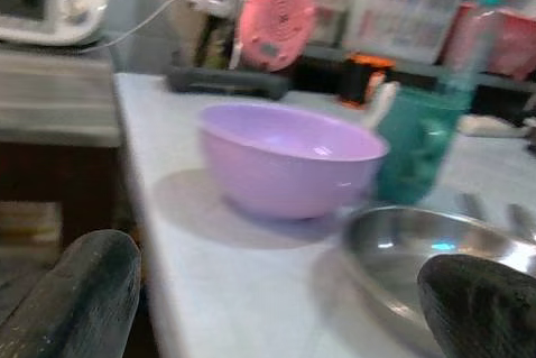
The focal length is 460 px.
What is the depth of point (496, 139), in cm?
79.6
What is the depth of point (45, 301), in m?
0.068
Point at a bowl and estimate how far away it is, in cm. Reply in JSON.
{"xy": [283, 162], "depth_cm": 28.3}
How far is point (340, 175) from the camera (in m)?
0.292
